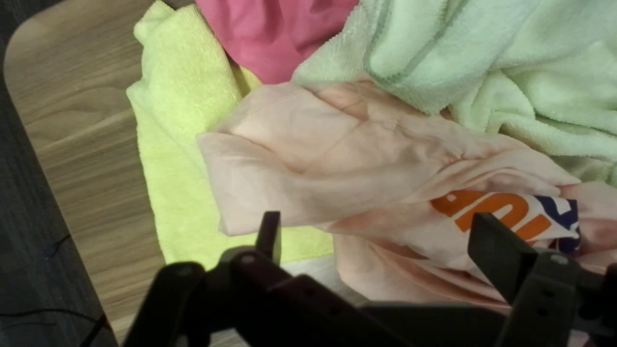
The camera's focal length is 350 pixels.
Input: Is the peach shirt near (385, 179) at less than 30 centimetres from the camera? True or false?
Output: True
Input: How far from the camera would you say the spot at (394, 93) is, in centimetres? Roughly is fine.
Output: 19 centimetres
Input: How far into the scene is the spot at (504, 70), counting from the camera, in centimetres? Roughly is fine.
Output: 23 centimetres
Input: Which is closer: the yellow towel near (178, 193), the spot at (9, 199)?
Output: The yellow towel near (178, 193)
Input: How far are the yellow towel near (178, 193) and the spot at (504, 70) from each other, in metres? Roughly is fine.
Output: 0.26 metres
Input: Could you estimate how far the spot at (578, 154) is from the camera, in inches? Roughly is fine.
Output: 9 inches
